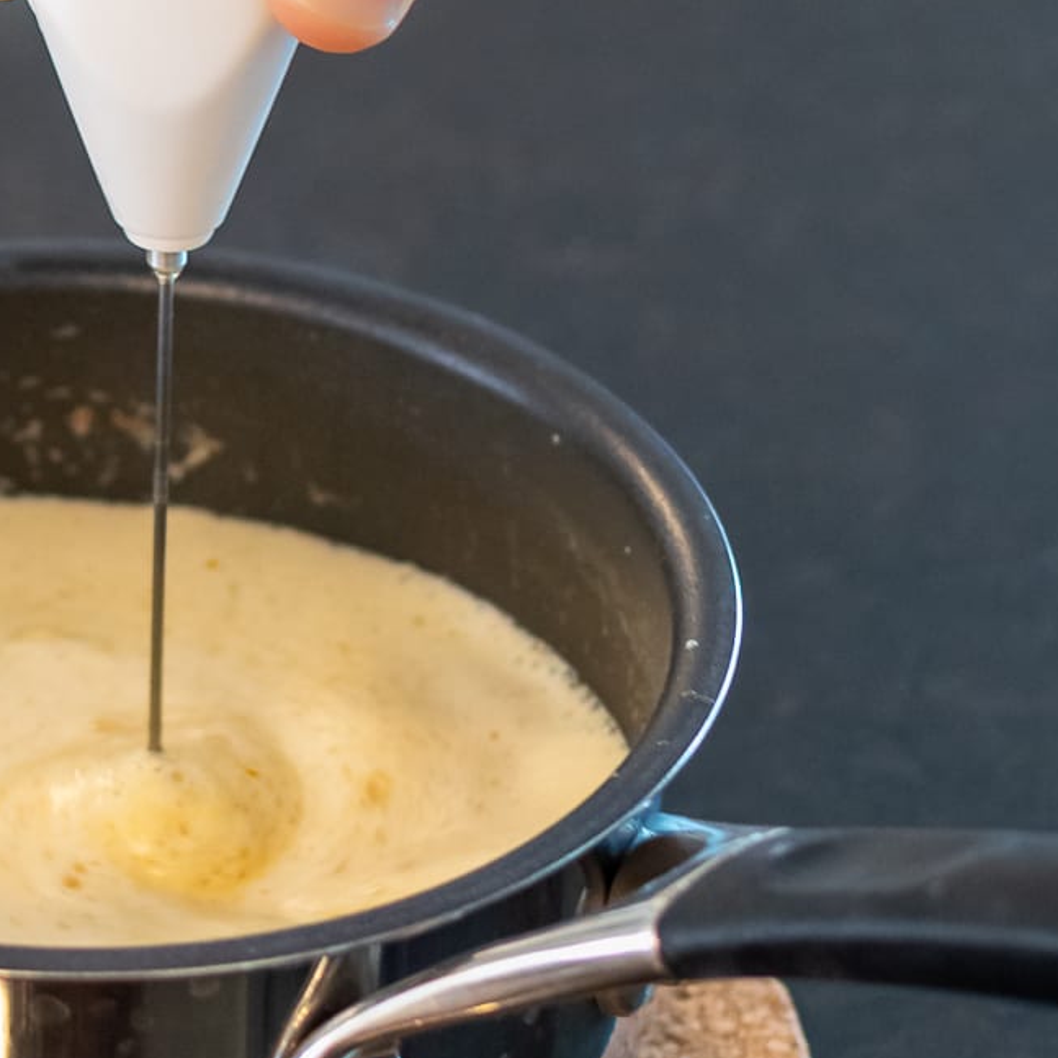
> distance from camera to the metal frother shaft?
That's 61.5 centimetres.
